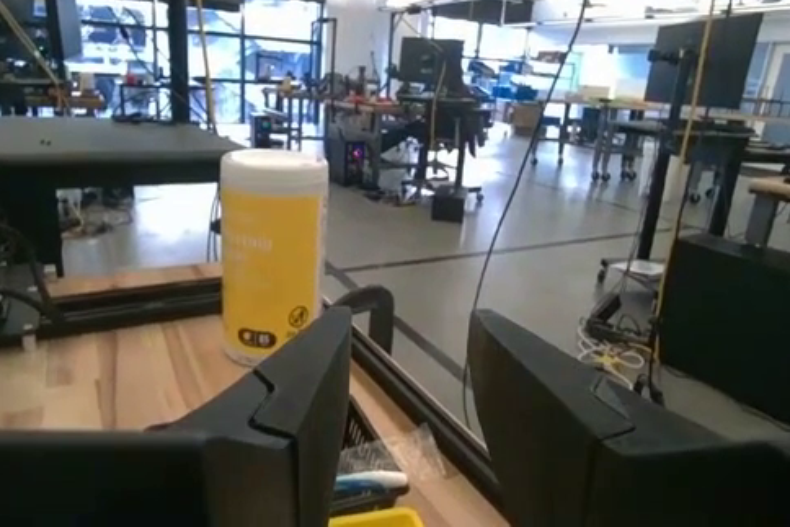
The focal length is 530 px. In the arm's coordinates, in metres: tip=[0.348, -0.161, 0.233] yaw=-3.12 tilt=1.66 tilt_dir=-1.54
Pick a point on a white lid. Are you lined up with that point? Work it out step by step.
White lid: pixel (265, 170)
Spot straight below the gripper: below the picture
Gap right in the picture ≈ -0.110 m
Gap up in the picture ≈ 0.392 m
Picture right, in the arm's axes = (cos(yaw), sin(yaw)) = (cos(-3.12), sin(-3.12)) = (-1.000, -0.022)
Picture up, in the arm's axes = (-sin(yaw), cos(yaw)) = (0.022, -1.000)
Move = gap right * picture right + gap up * picture up = -0.110 * (-1.000, -0.022) + 0.392 * (0.022, -1.000) = (0.119, -0.390) m
Target = tip + move = (0.348, -0.161) + (0.119, -0.390) = (0.467, -0.551) m
Distance to move = sqrt(0.119^2 + (-0.390)^2) = 0.408 m
Lined up (within 0.02 m)? 0.408 >= 0.02, so no
